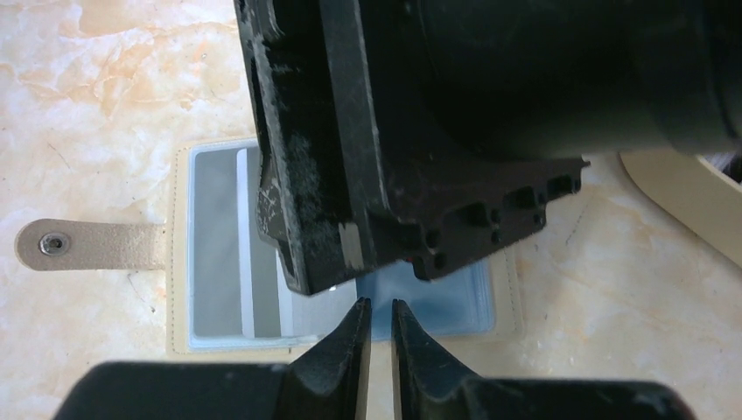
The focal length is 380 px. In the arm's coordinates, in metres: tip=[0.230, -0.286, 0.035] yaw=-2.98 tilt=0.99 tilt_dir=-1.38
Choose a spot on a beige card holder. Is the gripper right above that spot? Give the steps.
Beige card holder: at (58, 244)
Going straight down, the gripper lands at: (379, 258)
Offset right in the picture: about -0.148 m
Offset up in the picture: about 0.006 m
Picture right, in the arm's axes = (cos(yaw), sin(yaw)) = (cos(-2.98), sin(-2.98)) = (-0.987, -0.161)
Picture up, in the arm's axes = (-sin(yaw), cos(yaw)) = (0.161, -0.987)
Move = offset right * picture right + offset up * picture up = -0.148 * (-0.987, -0.161) + 0.006 * (0.161, -0.987) = (0.147, 0.018) m
Goal = tip + move = (0.230, -0.286) + (0.147, 0.018) = (0.377, -0.268) m
Distance to move = sqrt(0.147^2 + 0.018^2) = 0.148 m
Lined up (within 0.02 m)? 0.148 >= 0.02, so no
